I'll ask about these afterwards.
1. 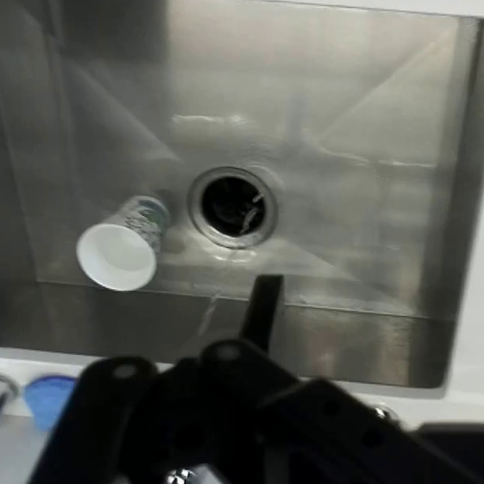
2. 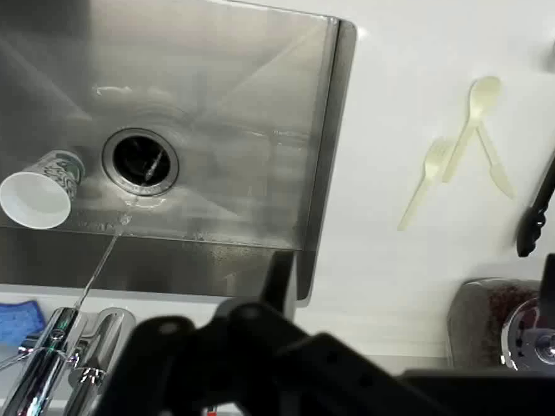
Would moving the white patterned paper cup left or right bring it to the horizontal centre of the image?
Right.

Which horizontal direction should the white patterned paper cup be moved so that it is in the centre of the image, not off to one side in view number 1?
Right.

